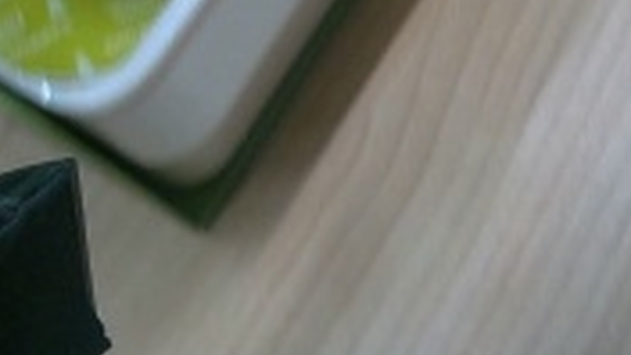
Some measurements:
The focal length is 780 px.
<question>How far is the spot at 191,313 from me, looking through this camera?
A. 4 centimeters B. 18 centimeters C. 9 centimeters D. 2 centimeters</question>
<answer>B</answer>
<question>What's the range from the camera to the spot at 302,231?
A. 18 centimeters B. 7 centimeters C. 11 centimeters</question>
<answer>A</answer>
<question>Where along the depth axis is the spot at 449,338, counting from the camera?
A. 15 centimeters B. 8 centimeters</question>
<answer>A</answer>
